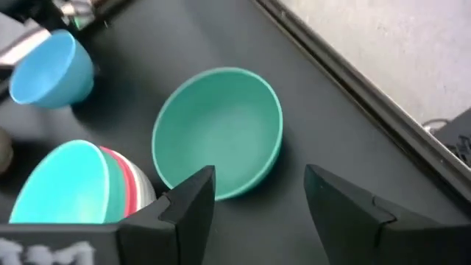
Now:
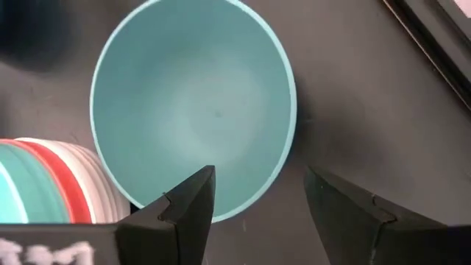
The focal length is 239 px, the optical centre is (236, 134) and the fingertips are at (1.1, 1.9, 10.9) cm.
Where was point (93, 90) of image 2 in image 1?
[154, 133]
